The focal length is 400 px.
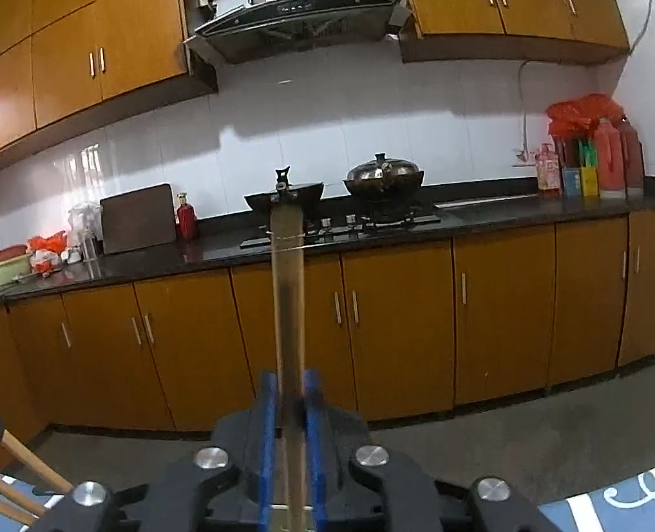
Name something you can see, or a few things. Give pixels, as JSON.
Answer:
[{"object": "flat wooden utensil", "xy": [288, 348]}]

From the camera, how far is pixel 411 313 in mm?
1363

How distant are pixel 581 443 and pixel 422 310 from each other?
821 millimetres

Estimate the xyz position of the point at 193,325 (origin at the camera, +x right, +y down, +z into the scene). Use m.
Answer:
(-0.489, 0.217, 1.382)

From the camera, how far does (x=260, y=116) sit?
1773mm

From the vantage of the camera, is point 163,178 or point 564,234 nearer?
point 564,234

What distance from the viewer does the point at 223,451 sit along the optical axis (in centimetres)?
7.7

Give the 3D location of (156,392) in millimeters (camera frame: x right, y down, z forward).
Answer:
(-693, 518, 1454)

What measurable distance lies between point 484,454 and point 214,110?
74.39 inches

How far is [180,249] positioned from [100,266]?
1.360 ft

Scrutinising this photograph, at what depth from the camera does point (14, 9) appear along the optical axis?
1246mm

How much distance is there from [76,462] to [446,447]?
61.55 inches

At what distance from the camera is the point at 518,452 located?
1189mm

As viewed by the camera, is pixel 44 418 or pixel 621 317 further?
pixel 44 418

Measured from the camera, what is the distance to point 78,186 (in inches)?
72.98

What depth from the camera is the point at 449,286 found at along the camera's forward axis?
1.339 metres

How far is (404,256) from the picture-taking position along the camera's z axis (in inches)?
51.91
